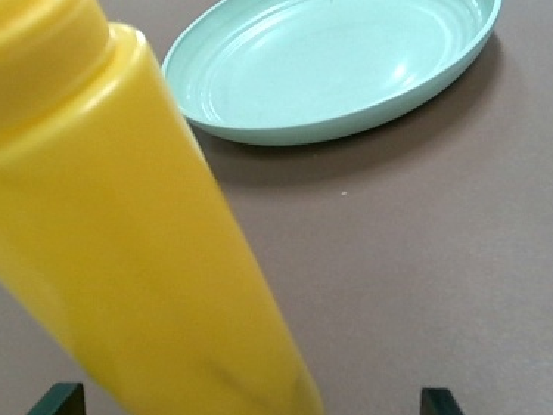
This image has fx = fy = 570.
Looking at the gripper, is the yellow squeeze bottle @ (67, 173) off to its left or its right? Left
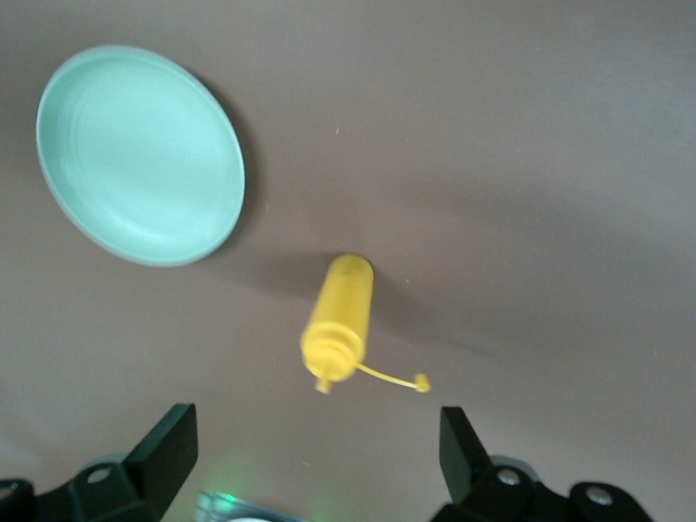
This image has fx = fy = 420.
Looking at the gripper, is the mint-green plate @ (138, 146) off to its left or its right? Left
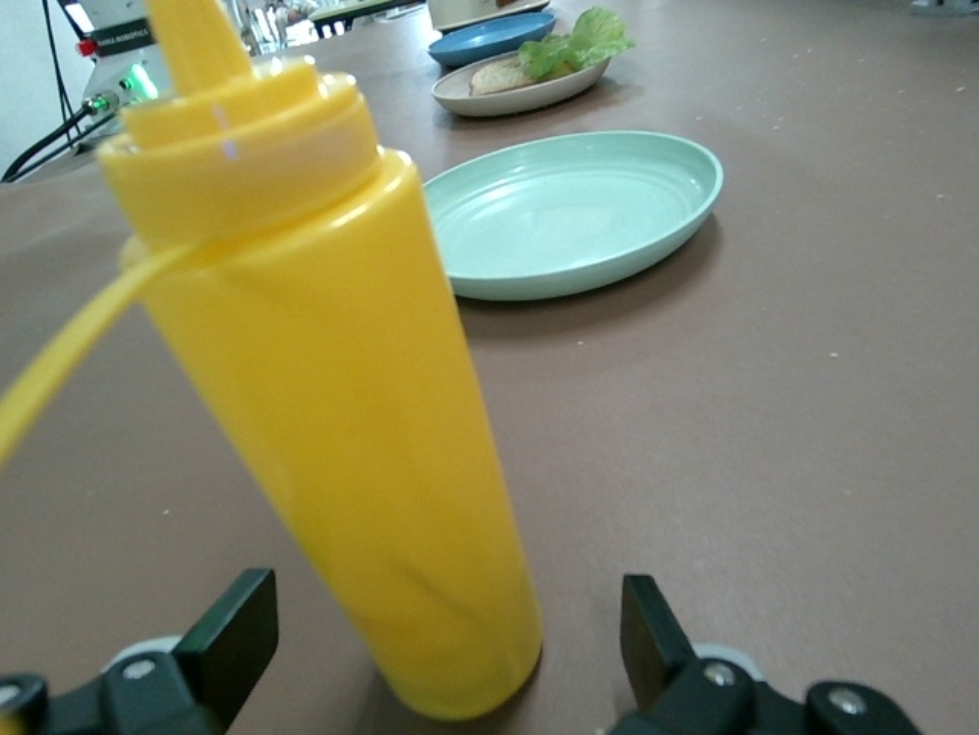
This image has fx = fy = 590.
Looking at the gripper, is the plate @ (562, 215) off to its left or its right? Right
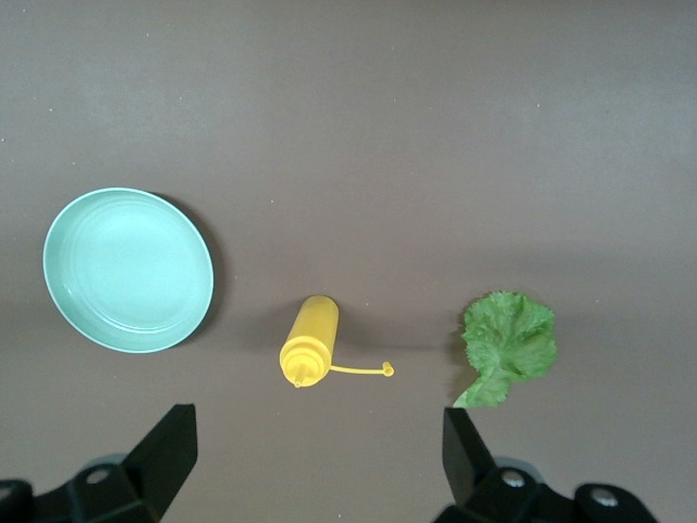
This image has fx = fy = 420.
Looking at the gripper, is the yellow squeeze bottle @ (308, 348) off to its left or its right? Left
